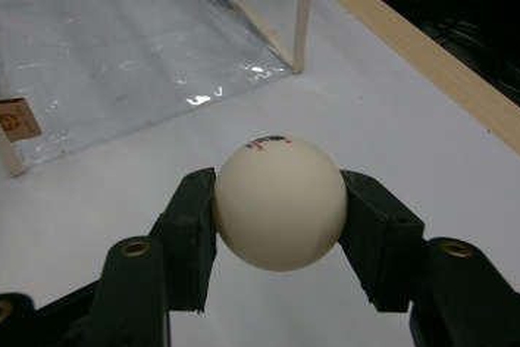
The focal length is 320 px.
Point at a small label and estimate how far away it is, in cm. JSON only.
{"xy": [12, 112], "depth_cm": 18.1}
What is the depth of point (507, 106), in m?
0.343
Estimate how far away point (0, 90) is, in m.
0.250
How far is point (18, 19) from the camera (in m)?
0.297
